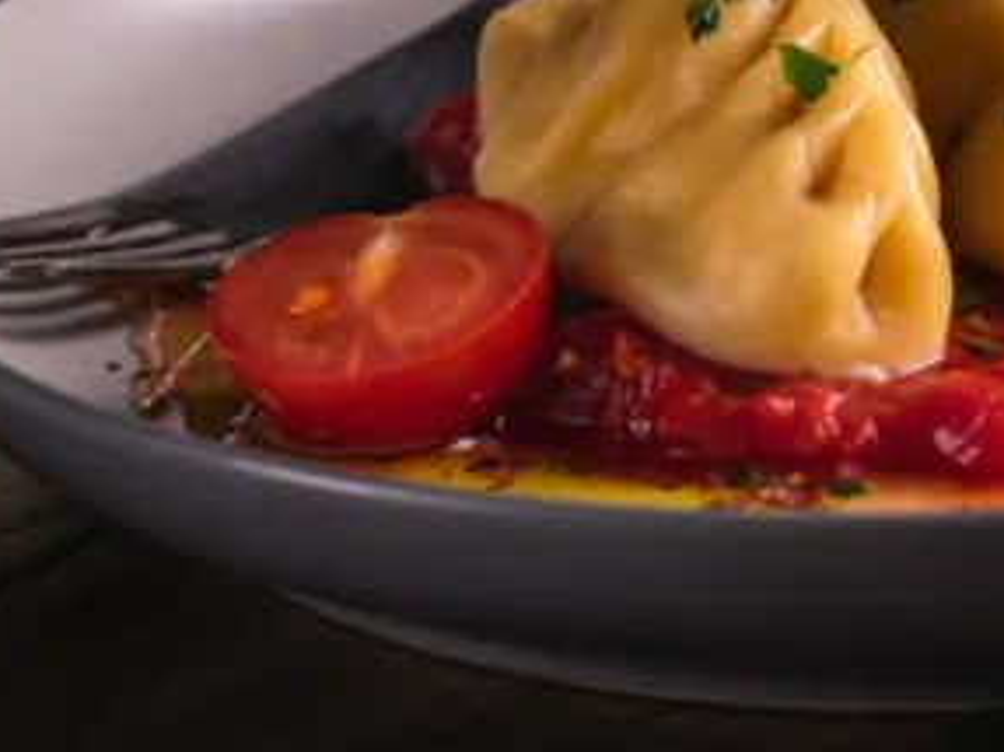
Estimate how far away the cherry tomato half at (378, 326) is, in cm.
55.1
